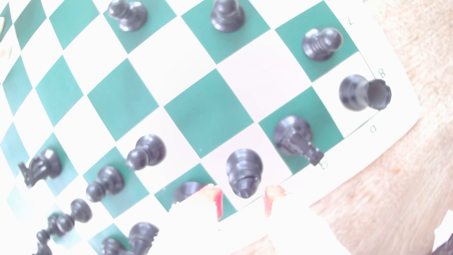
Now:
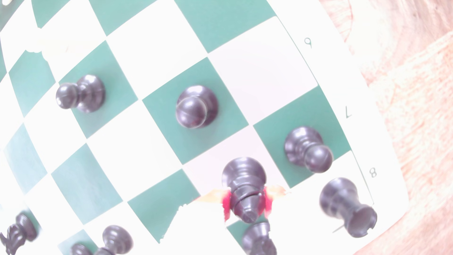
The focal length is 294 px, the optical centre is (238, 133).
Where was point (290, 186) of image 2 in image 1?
[311, 80]
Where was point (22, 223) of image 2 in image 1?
[47, 156]
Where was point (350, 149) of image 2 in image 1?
[357, 50]
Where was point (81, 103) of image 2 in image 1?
[125, 19]
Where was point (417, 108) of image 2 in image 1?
[409, 23]
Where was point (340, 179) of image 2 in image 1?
[353, 75]
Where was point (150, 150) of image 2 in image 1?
[187, 55]
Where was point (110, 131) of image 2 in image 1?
[150, 44]
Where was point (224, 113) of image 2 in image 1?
[250, 21]
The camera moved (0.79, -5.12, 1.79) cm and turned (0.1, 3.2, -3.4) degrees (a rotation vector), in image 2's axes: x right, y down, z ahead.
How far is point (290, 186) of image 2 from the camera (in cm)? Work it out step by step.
Same point in image 1: (311, 80)
Lens distortion: small
With the camera's turn undone = (311, 80) rotated by (-0.1, -3.2, 3.4) degrees = (297, 85)
Shift in y = 85 − 186 = -101 px
Pixels from centre = 85 − 133 = -48 px
Depth = (focal length × move down − pixels from centre × move ahead) ÷ shift = (294 × (-5.12) − (-48) × 1.79) ÷ (-101) = (-1505.28 − (-85.92)) ÷ (-101) = -1419.36 ÷ (-101) = 14.1 cm
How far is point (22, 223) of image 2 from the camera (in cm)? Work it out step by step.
Same point in image 1: (47, 156)
Lens distortion: too large to triangulate
Depth ≈ 12.6 cm
